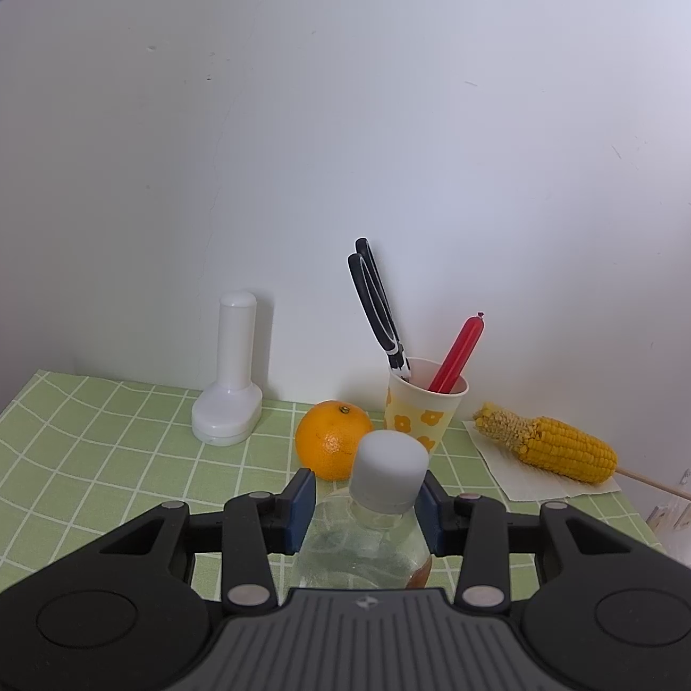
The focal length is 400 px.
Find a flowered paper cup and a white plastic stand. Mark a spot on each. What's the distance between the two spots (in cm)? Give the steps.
Flowered paper cup: at (414, 411), depth: about 32.7 cm
White plastic stand: at (226, 413), depth: about 32.5 cm
Gap across the image: about 16.1 cm
Depth gap = 32.7 - 32.5 = 0.2 cm
Straight-line distance = sqrt(gap across the image^2 + depth gap^2) = sqrt(16.1^2 + 0.2^2) = 16.1 cm
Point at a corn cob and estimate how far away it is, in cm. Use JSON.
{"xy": [541, 442], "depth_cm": 35.8}
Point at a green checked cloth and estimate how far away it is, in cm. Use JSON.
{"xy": [81, 454], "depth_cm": 25.8}
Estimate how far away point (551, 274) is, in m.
0.374
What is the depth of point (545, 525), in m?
0.077
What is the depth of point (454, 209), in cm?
34.6
